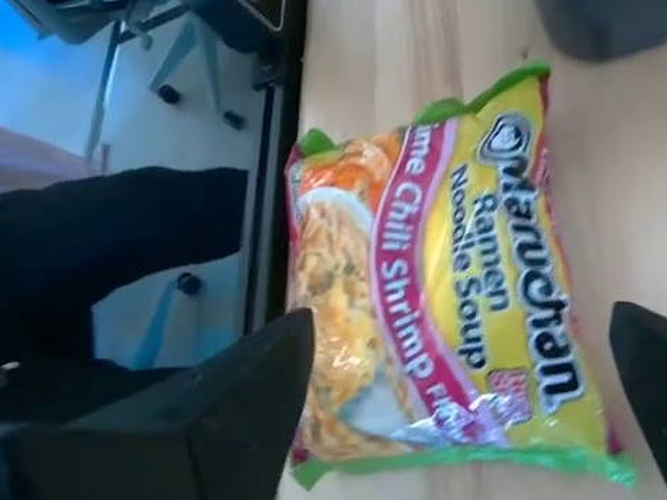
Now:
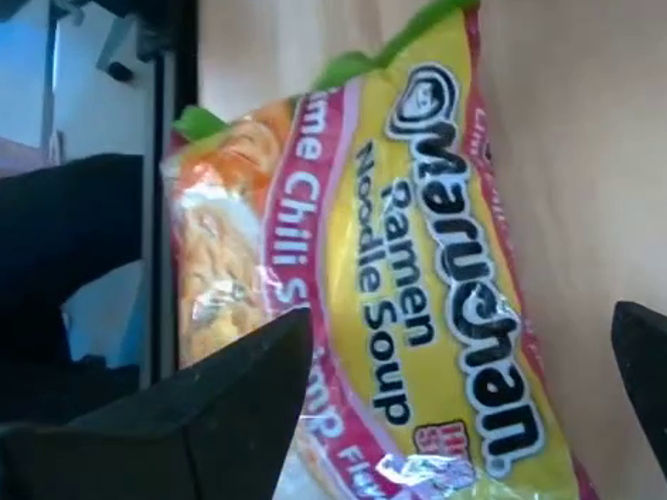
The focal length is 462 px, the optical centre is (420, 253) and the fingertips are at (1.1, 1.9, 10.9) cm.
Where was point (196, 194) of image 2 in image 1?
[319, 194]
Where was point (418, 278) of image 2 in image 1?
[499, 262]
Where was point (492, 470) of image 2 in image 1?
[544, 407]
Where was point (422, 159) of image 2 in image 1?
[506, 179]
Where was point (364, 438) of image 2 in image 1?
[448, 378]
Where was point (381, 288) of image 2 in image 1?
[470, 268]
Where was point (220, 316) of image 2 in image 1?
[333, 286]
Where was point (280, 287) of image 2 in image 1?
[385, 266]
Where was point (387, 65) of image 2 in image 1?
[478, 111]
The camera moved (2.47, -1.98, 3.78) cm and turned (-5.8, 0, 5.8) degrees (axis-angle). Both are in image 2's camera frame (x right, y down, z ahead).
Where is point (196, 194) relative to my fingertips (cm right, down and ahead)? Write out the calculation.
In image 1: (319, 194)
Lens distortion: small
With the camera's turn undone = (319, 194) rotated by (5.8, 0, -5.8) degrees = (309, 157)
Shift in x = 309 - 196 = 113 px
Pixels from centre = 309 - 420 = -111 px
Depth = (focal length * move right - pixels from centre * move ahead) / shift = (462 * 2.47 - (-111) * 3.78) / 113 = (1141.14 - (-419.58)) / 113 = 1560.72 / 113 = 13.8 cm
Right of the camera = (x - centre x) * depth / focal length = (196 - 420) * 13.8 / 462 = -6.7 cm
Down from the camera = (y - centre y) * depth / focal length = (194 - 253) * 13.8 / 462 = -1.8 cm
From the fingertips = (right, down, depth) - fingertips = (-6.7, -1.8, 13.8) - (1.1, 1.9, 10.9) = (-7.8, -3.7, 2.9) cm
Is that point where the fingertips would close? no
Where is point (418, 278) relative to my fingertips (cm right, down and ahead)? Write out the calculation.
In image 1: (499, 262)
Lens distortion: small
With the camera's turn undone = (499, 262) rotated by (5.8, 0, -5.8) degrees = (497, 207)
Shift in x = 497 - 418 = 79 px
Pixels from centre = 497 - 420 = 77 px
Depth = (focal length * move right - pixels from centre * move ahead) / shift = (462 * 2.47 - 77 * 3.78) / 79 = (1141.14 - 291.06) / 79 = 850.08 / 79 = 10.8 cm
Right of the camera = (x - centre x) * depth / focal length = (418 - 420) * 10.8 / 462 = 0.0 cm
Down from the camera = (y - centre y) * depth / focal length = (278 - 253) * 10.8 / 462 = 0.6 cm
From the fingertips = (right, down, depth) - fingertips = (0.0, 0.6, 10.8) - (1.1, 1.9, 10.9) = (-1.1, -1.3, -0.1) cm
Is that point where the fingertips would close? maybe
